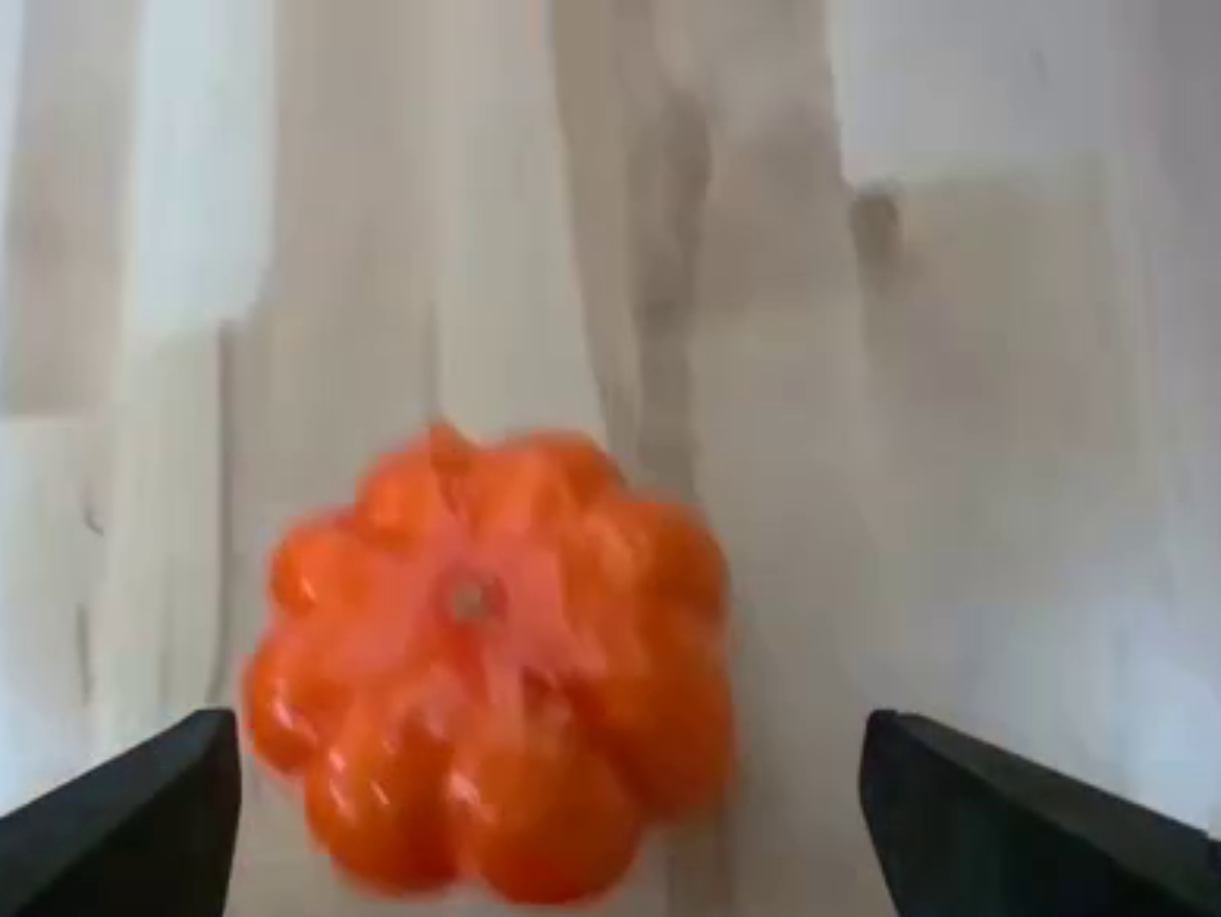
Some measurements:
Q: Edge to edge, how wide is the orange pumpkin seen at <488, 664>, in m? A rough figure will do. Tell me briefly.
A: Measured across, the orange pumpkin seen at <488, 664> comes to 0.07 m.
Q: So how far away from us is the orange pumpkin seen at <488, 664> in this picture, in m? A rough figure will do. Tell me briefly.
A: Along the camera's viewing axis, the orange pumpkin seen at <488, 664> is 0.14 m out.
